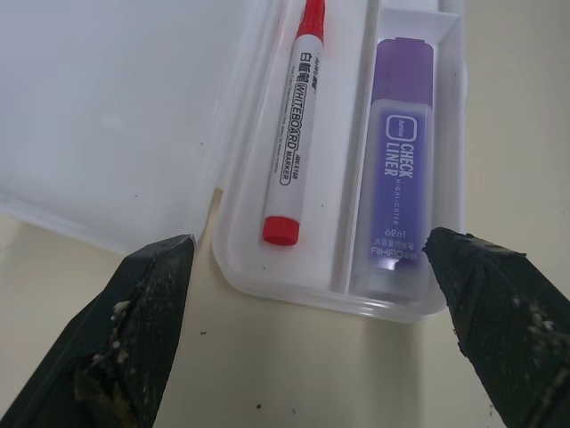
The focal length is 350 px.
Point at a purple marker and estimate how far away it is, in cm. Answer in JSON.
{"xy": [396, 192], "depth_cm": 12.9}
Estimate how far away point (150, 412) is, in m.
0.070
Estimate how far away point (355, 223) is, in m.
0.132
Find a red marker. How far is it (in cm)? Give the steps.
Position in the image: (283, 205)
Opposite edges: (280, 120), (312, 124)
Size in pixels = √((312 - 280)² + (124 - 120)²) = 32 px
Physical size ≈ 1.3 cm
Distance = focal length · physical size / size in pixels = 350 · 1.3 / 32 = 14.2 cm
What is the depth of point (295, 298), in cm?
12.9
